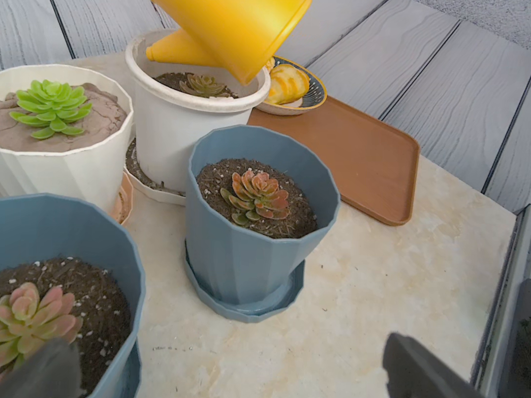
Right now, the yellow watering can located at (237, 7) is 231 millimeters from the gripper tips.
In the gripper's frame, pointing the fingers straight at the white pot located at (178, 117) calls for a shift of 43 millimeters to the left and 31 millimeters down.
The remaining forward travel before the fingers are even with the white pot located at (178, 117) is 259 millimeters.
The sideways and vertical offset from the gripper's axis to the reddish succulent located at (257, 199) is 33 millimeters to the right and 78 millimeters down.
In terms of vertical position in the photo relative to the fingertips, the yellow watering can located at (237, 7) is further up.
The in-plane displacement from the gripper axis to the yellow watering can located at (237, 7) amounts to 13 millimeters to the right and 71 millimeters up.
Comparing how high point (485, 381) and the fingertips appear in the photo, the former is lower.
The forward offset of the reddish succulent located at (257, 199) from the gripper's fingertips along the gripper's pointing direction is 189 millimeters.
